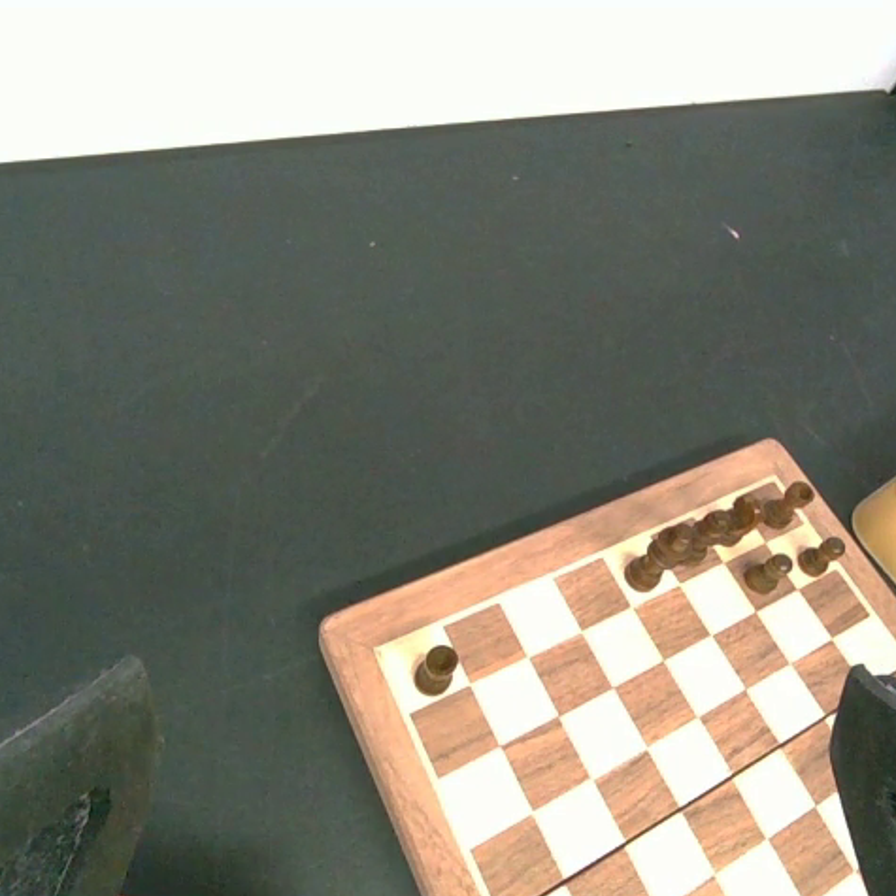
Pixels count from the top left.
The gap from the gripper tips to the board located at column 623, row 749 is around 0.264 m.
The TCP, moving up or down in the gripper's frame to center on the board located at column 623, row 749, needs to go 0.192 m down.
